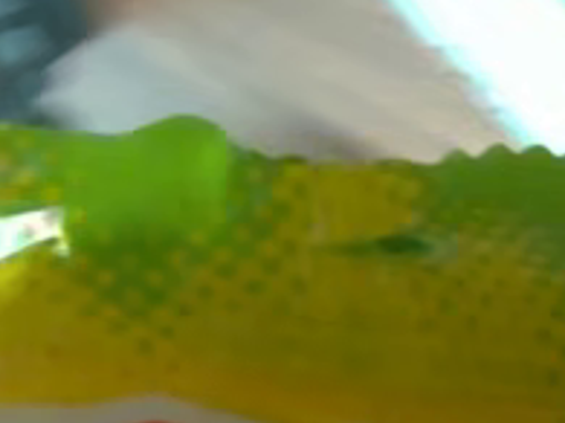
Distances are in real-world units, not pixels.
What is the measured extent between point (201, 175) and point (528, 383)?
30mm

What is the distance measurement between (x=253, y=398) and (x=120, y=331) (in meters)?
0.011

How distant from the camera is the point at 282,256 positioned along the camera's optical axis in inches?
2.86

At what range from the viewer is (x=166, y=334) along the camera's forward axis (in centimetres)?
6.9

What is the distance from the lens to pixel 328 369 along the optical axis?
6.9 cm

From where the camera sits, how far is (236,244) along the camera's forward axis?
0.238 feet

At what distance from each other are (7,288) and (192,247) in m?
0.014

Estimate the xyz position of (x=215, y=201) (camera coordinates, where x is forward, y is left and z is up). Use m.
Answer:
(0.073, 0.005, 0.001)

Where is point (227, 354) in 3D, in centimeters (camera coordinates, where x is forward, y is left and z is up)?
(6.9, 0.4, -1.1)

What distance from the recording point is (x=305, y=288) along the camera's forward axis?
72 mm

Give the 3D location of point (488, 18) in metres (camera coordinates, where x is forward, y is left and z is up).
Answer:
(0.228, -0.050, 0.046)

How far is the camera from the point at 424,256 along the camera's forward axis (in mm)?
74

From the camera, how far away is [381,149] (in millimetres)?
404

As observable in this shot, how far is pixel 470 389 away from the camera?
69mm

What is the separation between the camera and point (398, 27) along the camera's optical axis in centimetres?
33.4
